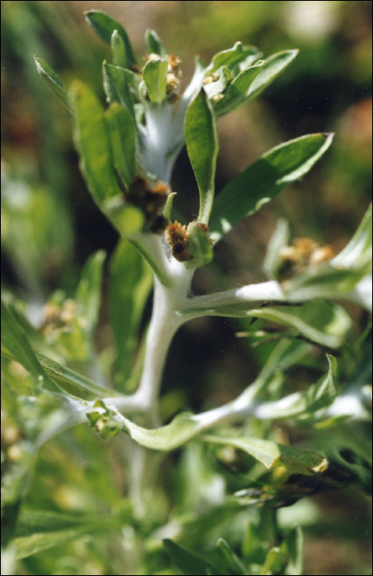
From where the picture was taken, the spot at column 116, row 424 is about 3 in away.
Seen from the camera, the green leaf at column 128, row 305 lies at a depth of 4 in.
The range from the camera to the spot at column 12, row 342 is 3 in.
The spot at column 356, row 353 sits 3 in from the camera.
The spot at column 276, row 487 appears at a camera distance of 3 in.
